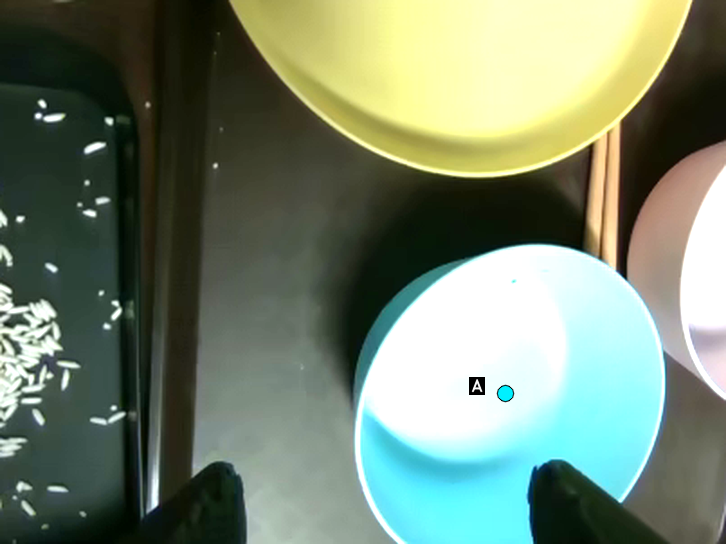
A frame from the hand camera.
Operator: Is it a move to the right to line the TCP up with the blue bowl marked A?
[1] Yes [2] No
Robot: [1]
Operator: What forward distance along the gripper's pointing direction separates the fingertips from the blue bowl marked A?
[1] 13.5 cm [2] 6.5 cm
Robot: [1]
